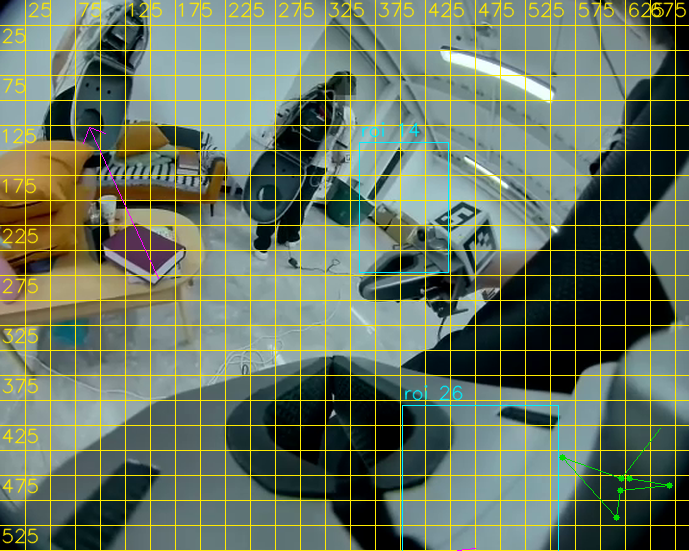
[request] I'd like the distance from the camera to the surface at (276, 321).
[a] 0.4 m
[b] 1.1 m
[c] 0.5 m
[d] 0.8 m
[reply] [b] 1.1 m
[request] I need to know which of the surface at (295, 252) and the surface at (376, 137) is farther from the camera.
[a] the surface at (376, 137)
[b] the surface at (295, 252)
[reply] [a] the surface at (376, 137)
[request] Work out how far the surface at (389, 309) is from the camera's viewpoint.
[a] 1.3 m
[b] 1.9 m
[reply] [b] 1.9 m
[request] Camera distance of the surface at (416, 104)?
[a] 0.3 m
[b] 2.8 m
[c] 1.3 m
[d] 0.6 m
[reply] [b] 2.8 m
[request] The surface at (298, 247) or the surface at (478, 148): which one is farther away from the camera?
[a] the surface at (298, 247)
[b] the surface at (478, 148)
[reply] [b] the surface at (478, 148)
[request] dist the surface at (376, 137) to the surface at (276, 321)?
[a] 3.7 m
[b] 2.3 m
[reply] [a] 3.7 m
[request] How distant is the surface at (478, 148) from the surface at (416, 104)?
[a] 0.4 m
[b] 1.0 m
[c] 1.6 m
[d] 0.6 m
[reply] [c] 1.6 m
